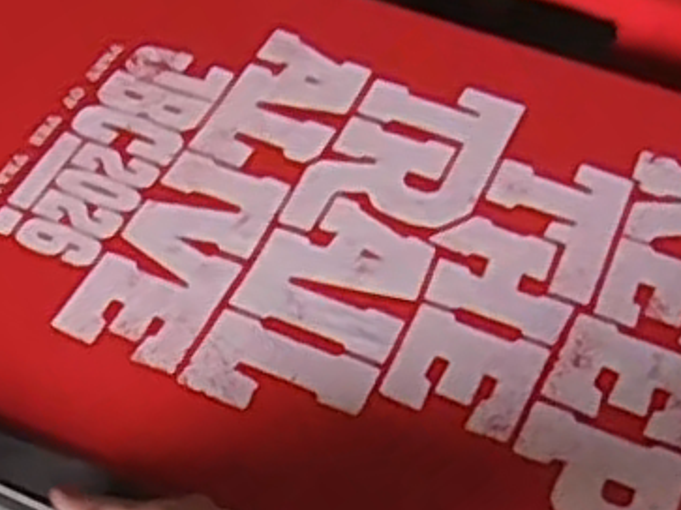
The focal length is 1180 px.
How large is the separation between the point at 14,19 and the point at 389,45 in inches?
10.53

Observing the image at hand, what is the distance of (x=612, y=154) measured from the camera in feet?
2.48

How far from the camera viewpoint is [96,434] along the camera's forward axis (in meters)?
0.62

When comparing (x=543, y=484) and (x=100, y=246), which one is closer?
(x=543, y=484)

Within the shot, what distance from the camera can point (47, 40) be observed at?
0.83 meters

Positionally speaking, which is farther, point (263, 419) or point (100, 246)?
point (100, 246)

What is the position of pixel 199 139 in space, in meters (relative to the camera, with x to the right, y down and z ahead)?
(-0.090, -0.073, 0.765)

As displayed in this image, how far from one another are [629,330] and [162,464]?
10.73 inches

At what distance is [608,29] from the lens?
890 mm

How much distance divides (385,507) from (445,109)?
0.29m

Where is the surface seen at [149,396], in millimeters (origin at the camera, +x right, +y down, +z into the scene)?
(-104, 77, 636)

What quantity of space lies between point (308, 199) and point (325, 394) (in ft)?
0.48

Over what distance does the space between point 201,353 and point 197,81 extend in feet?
0.73

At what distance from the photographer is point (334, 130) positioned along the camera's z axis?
2.533 feet

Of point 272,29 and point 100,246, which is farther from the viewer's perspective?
point 272,29

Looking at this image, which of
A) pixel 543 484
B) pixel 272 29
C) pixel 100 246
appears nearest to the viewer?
pixel 543 484

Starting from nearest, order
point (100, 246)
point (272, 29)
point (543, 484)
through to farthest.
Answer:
point (543, 484) → point (100, 246) → point (272, 29)

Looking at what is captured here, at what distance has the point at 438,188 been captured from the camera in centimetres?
74.0

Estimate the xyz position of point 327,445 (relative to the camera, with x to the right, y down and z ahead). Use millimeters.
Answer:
(-7, 101, 621)

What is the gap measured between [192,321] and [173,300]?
18 mm

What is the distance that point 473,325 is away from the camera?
2.199 feet

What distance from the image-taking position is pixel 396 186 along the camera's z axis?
742 millimetres

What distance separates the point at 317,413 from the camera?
63.2 cm
